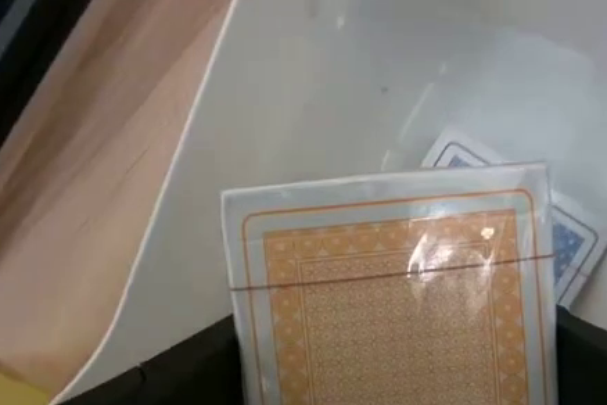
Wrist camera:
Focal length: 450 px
**Could you estimate how far the orange-backed card @ [398, 347] is from the fingertips of the gripper? Answer in mm. Digits only.**
23

